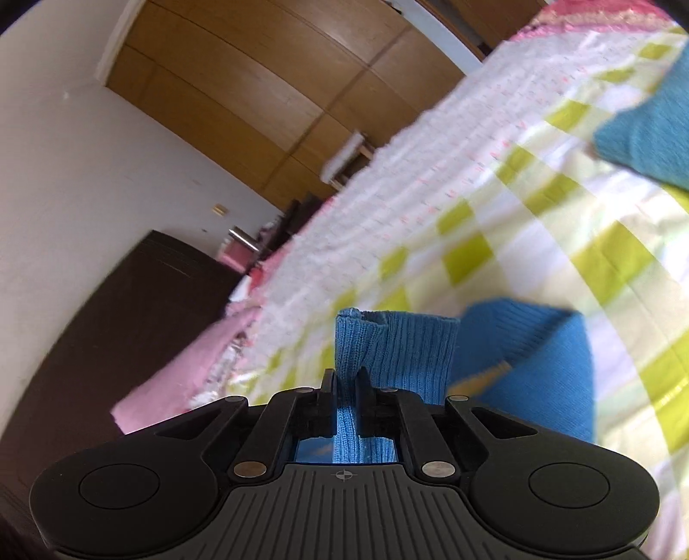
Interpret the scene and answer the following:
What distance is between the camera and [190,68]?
1.696m

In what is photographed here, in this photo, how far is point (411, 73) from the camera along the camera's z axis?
5.451 ft

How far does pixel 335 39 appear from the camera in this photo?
1.557m

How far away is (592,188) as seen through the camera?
0.209 metres

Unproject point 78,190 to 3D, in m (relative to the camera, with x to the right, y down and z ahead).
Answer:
(-1.515, -0.606, 1.272)

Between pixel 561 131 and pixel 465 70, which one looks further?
pixel 465 70

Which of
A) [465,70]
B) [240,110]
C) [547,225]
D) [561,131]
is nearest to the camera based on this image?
[547,225]

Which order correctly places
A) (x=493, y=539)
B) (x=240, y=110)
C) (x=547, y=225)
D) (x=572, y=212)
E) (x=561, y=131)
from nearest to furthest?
(x=493, y=539) → (x=572, y=212) → (x=547, y=225) → (x=561, y=131) → (x=240, y=110)

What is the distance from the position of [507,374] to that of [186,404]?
893mm

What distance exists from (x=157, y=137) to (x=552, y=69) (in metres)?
2.530

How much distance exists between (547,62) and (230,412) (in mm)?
687

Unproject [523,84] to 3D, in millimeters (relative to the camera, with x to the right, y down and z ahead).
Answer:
(330, -395, 431)

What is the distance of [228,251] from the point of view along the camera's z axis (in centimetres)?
164.0

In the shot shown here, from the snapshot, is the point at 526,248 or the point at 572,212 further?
the point at 526,248

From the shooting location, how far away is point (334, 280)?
25.25 inches

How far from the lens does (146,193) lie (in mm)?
1632

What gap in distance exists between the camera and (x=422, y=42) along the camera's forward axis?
1.516 m

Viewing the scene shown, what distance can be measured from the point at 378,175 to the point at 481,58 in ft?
6.716

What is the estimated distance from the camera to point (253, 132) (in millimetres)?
2046

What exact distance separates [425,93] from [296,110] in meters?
0.875

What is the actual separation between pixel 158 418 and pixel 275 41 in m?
2.189

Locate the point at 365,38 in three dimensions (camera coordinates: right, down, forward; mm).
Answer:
(126, -1628, 1538)
